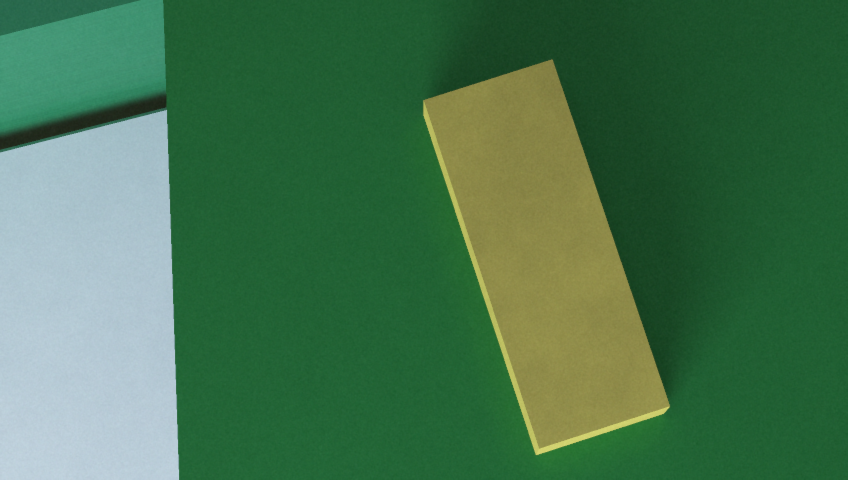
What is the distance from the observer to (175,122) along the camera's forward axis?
1.190 metres

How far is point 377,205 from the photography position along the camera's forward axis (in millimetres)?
1185

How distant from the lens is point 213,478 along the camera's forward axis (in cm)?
116.7

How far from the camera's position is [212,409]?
1171 mm

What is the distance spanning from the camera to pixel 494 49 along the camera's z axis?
1.195m

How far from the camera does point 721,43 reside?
3.922 ft

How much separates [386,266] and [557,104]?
0.311ft

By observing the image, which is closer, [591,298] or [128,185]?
[591,298]

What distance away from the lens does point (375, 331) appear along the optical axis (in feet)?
3.860

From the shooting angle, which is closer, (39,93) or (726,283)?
(726,283)

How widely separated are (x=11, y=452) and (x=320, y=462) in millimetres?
525

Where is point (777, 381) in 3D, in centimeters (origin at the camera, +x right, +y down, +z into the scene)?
(14.0, 5.6, 117.4)

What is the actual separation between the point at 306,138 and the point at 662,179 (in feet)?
0.472

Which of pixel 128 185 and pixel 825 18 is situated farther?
pixel 128 185

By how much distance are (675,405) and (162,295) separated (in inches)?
21.94

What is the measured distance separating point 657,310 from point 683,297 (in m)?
0.012

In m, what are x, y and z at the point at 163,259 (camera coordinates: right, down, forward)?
(-0.147, 0.011, 1.674)

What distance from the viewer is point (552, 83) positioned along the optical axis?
1.163 meters

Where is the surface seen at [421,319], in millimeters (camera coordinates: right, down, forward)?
(-1, 32, 1177)

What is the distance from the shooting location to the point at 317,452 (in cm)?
116.9

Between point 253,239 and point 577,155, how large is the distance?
0.135 m
